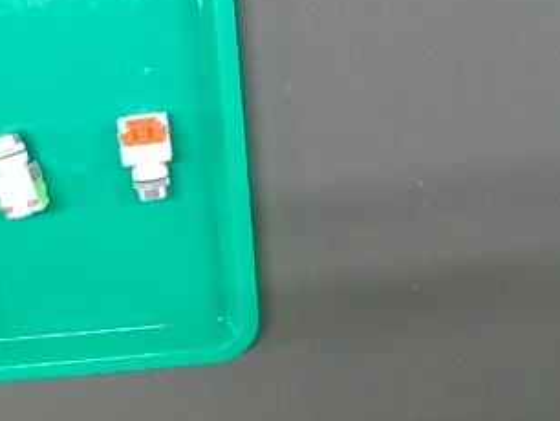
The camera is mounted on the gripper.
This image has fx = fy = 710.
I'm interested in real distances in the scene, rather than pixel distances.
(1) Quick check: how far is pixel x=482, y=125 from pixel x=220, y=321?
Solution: 26.0 cm.
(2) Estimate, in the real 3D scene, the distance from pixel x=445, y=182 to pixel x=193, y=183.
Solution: 20.1 cm.
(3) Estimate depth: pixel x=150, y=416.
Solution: 60.7 cm.
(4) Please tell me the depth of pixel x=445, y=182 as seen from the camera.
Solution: 58.2 cm.
